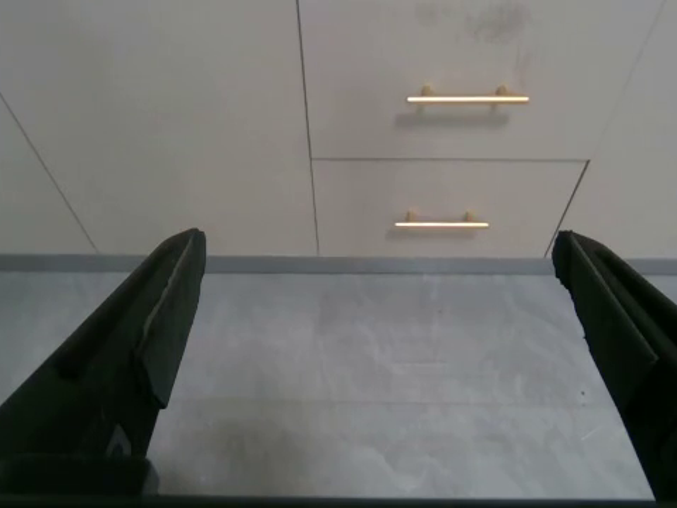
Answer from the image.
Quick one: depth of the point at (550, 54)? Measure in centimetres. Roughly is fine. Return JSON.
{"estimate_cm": 55}

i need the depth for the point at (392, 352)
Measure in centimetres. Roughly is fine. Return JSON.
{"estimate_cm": 80}

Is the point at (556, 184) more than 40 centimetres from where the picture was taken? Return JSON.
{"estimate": true}

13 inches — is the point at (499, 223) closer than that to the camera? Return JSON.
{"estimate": false}

